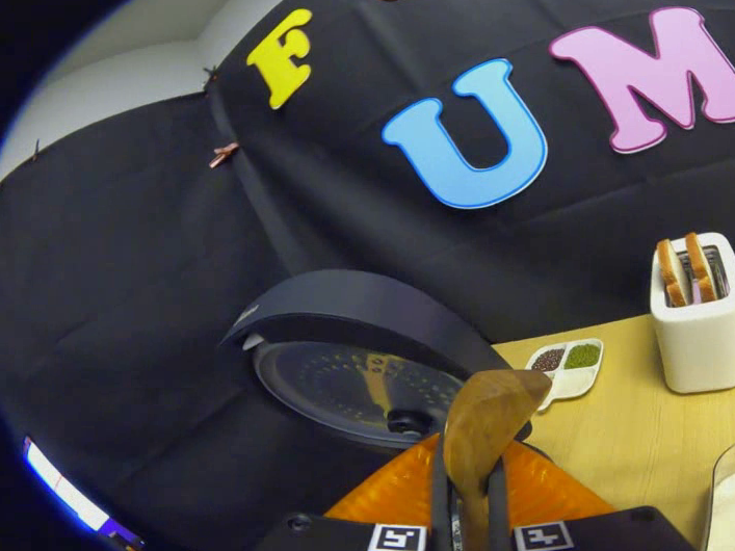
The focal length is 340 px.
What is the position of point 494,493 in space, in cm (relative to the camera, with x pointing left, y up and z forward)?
(-3.3, -7.6, 7.6)

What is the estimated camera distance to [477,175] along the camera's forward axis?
63.0cm

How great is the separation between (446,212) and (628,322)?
0.471m

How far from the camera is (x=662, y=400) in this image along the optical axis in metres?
0.294

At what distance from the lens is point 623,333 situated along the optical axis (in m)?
0.482

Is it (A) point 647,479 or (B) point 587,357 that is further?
(B) point 587,357

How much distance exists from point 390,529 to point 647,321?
661 millimetres

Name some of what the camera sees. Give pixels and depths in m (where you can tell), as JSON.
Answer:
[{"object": "cooker lid", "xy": [348, 362]}, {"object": "small divided dish", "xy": [568, 366], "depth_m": 0.482}, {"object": "spoon", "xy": [484, 420], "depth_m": 0.094}]

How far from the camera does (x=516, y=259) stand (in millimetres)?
656

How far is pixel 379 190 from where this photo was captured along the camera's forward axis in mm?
778

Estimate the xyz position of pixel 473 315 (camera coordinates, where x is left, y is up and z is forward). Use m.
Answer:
(-0.253, -0.110, 0.770)

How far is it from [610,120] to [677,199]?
0.219 m

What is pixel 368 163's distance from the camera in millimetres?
764

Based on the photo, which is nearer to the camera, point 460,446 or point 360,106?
point 460,446

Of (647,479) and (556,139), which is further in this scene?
(556,139)

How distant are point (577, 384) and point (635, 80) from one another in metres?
0.650

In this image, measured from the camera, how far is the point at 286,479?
0.970 meters

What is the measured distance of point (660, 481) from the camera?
0.625 ft
